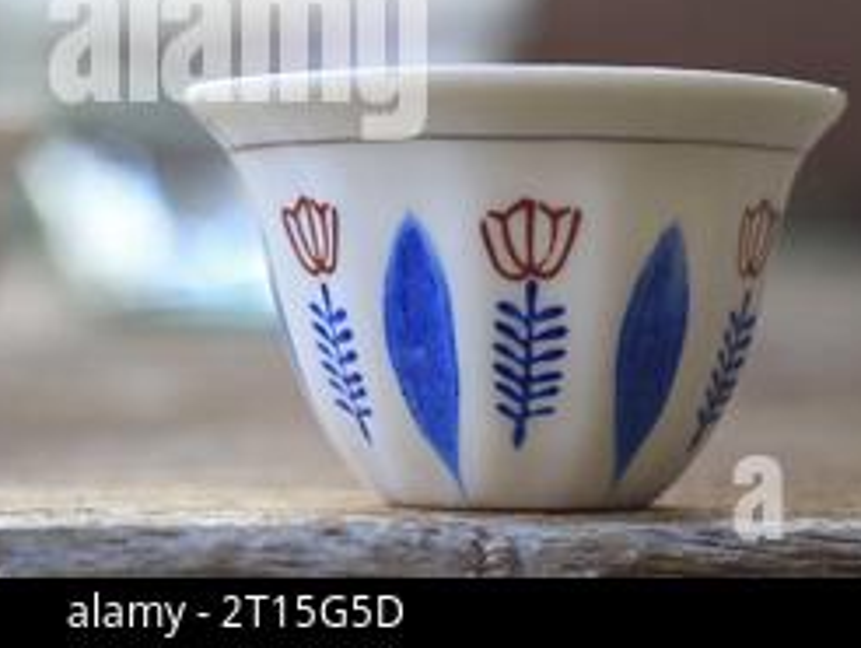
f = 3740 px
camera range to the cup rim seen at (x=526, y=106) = 36.3 cm
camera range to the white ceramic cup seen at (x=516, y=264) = 36.8 cm
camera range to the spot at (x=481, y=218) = 36.8 cm
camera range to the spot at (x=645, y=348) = 37.2 cm
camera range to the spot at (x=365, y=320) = 37.6 cm
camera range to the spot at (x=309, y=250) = 38.0 cm
